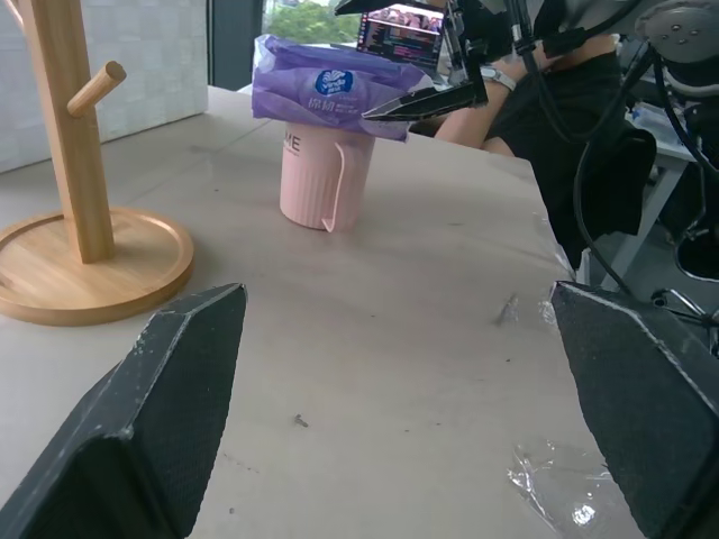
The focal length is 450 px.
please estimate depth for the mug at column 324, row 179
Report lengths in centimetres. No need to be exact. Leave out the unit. 36
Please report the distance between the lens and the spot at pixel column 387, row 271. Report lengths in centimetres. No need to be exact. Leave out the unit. 36
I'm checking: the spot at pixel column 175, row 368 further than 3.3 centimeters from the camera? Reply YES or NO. YES.
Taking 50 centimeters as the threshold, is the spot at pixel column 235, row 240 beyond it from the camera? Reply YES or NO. NO.
